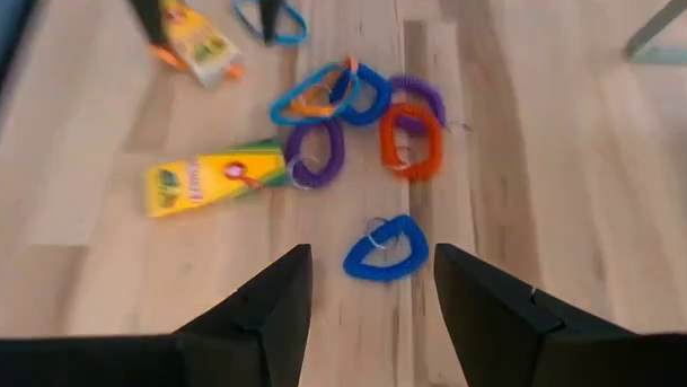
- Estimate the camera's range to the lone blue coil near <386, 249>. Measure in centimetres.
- 24.7 centimetres
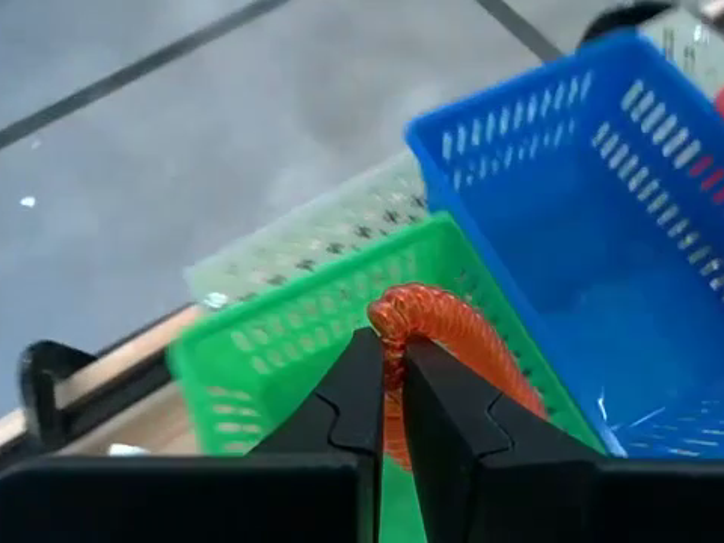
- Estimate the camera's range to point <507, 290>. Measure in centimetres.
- 16.4 centimetres
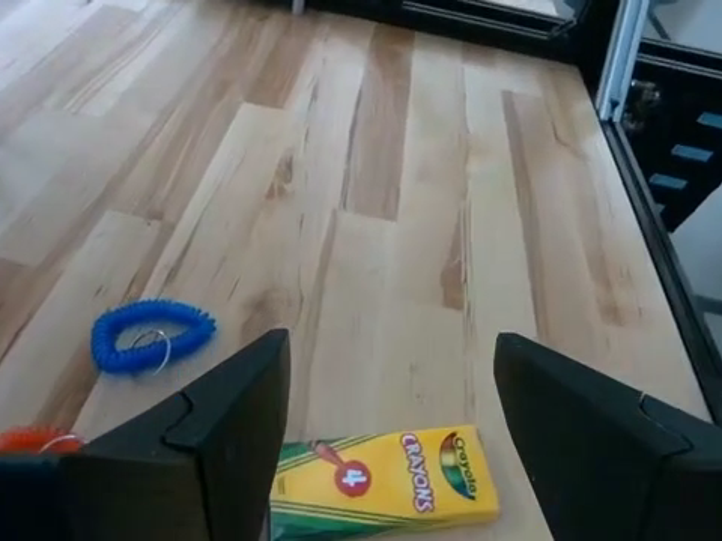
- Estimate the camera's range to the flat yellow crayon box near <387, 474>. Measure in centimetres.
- 20.6 centimetres
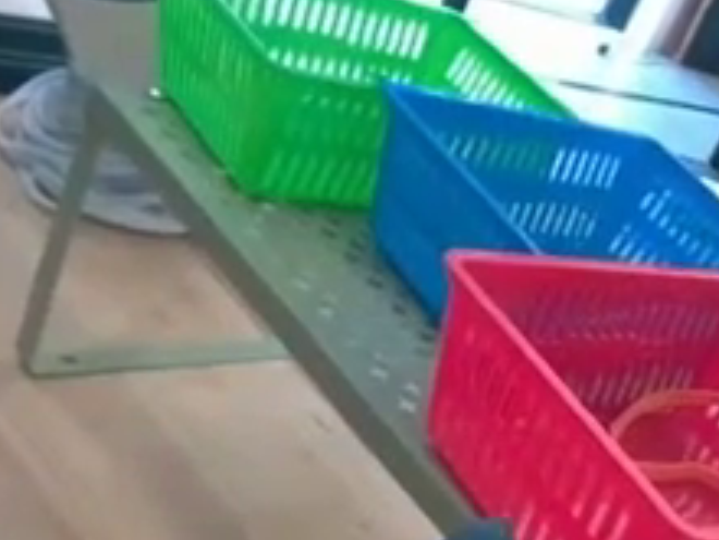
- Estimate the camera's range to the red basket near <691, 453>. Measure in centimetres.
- 36.3 centimetres
